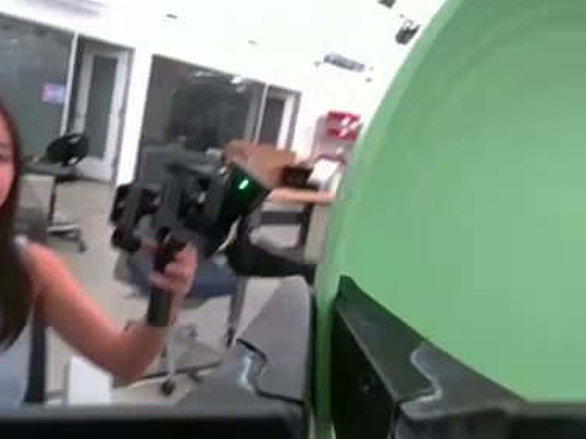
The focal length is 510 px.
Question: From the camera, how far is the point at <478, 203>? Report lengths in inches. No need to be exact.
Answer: 5

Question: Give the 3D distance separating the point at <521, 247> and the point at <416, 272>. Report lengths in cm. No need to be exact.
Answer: 3

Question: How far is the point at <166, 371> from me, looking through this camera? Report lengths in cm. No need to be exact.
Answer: 289

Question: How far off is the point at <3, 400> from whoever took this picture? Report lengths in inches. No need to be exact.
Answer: 36

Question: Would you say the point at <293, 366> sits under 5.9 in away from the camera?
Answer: Yes.

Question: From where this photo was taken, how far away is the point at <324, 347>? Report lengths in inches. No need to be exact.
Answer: 4

